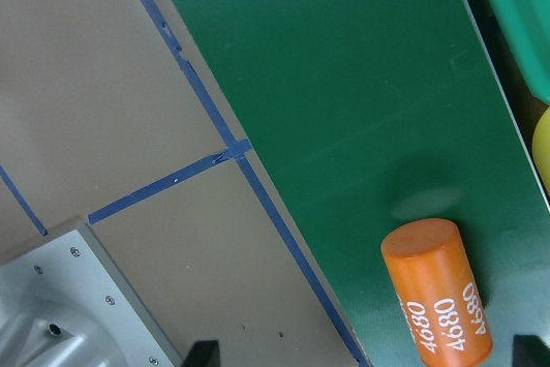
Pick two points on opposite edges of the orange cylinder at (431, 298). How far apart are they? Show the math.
Actual size ≈ 4.4 cm
Opposite edges: (402, 308), (475, 284)
Size in the image = √((475 − 402)² + (308 − 284)²) = 77 px
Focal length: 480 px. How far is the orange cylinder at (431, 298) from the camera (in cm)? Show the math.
Distance from the camera = focal length × actual size / size in the image = 480 × 4.4 / 77 = 27.4 cm
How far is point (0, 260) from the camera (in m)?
0.519
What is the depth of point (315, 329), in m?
0.443
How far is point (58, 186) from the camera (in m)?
0.462
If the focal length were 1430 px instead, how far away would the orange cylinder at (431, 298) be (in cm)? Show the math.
Distance from the camera = focal length × actual size / size in the image = 1430 × 4.4 / 77 = 81.7 cm
